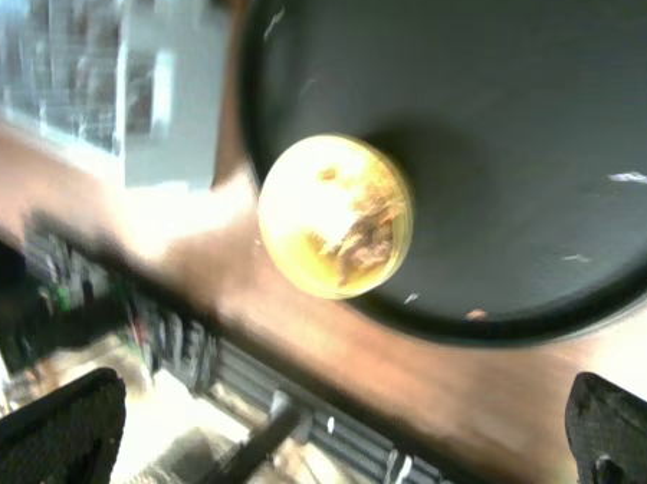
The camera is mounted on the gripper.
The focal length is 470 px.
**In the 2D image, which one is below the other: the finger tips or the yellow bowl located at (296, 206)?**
The finger tips

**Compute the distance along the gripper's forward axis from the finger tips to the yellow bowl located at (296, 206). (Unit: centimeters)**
29.6 centimeters

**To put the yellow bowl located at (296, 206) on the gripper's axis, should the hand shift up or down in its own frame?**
Down

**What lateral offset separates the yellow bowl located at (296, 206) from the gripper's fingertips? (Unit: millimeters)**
Left 41 millimeters

